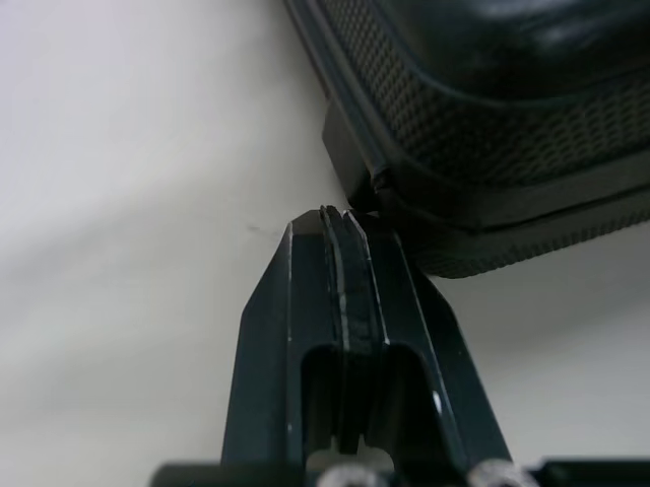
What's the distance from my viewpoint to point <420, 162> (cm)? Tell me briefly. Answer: Approximately 6.1 cm.
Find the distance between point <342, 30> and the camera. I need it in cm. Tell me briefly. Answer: Estimated at 7.4 cm.
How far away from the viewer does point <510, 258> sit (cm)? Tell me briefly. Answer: That's 8.2 cm.
